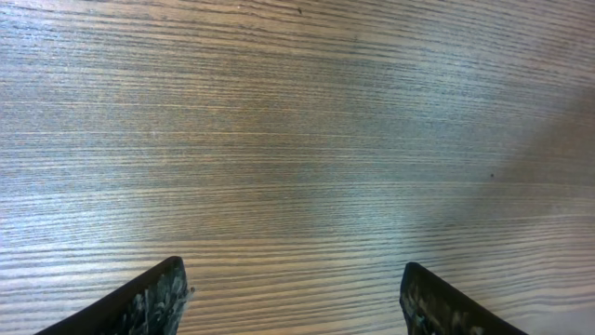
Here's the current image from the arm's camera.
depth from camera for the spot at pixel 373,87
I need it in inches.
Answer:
7.2 in
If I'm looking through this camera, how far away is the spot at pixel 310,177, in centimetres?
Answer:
19.9 cm
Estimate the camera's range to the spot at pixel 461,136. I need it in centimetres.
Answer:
21.8 cm
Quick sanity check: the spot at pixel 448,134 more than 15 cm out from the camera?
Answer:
Yes
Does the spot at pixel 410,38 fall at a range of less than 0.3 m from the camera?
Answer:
Yes
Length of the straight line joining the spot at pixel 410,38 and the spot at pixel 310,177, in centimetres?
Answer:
10.3 cm
